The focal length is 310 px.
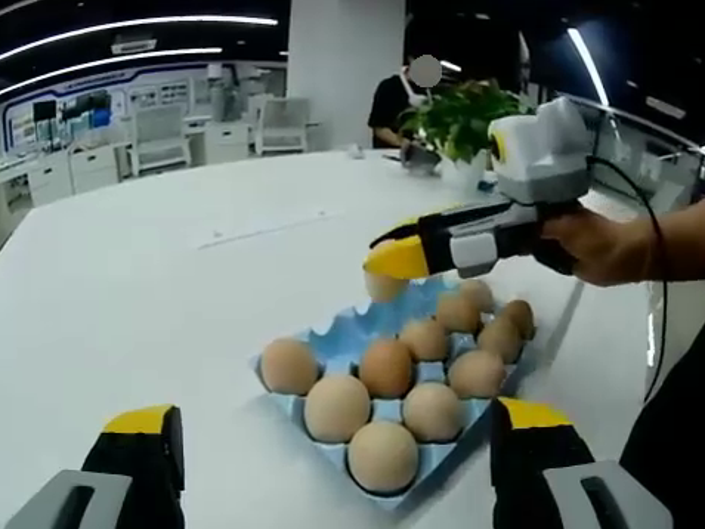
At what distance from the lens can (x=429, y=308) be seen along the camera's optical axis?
1.005ft

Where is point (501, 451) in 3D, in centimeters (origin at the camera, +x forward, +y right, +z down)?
(7.5, 4.6, 5.6)

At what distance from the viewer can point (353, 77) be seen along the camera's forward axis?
112.99 inches

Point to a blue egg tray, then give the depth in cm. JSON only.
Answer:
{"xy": [343, 333], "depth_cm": 26.6}

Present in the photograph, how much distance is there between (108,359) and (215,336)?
11.5 cm

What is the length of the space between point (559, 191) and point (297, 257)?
1.100 ft

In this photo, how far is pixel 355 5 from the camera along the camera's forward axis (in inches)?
99.62

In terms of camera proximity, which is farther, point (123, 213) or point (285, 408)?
point (123, 213)

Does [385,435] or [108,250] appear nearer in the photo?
[385,435]

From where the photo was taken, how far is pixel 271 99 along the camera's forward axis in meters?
2.53

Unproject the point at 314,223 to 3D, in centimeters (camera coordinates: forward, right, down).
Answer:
(53.9, -6.6, -7.0)

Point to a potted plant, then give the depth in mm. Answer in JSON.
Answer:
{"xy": [469, 123], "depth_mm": 726}

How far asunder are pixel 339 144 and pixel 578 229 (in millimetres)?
3165

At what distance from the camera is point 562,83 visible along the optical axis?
394.9 cm

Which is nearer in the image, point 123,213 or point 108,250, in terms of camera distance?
point 108,250

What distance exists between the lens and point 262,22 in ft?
13.43

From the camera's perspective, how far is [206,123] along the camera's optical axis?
2.69 metres

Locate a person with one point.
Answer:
[398,108]

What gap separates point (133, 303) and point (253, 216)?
294 mm

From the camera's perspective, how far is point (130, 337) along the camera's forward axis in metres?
0.25
